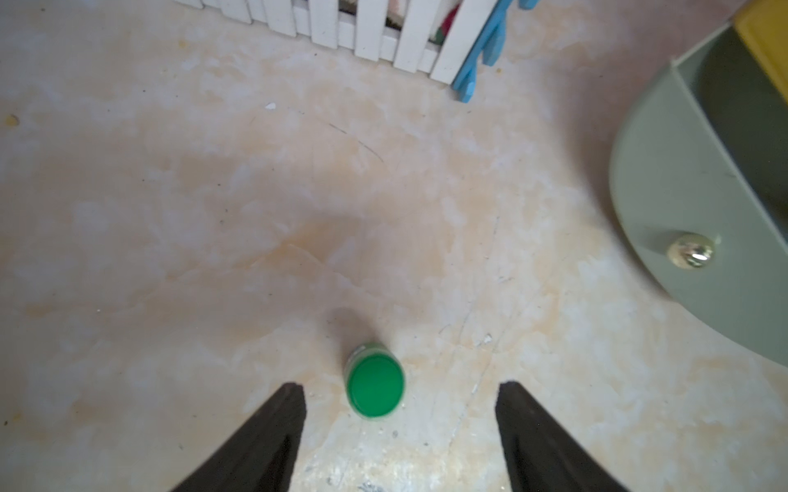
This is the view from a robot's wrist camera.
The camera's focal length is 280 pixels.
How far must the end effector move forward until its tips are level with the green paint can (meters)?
0.043
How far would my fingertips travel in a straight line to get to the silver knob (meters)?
0.221
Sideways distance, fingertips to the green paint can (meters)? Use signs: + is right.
-0.013
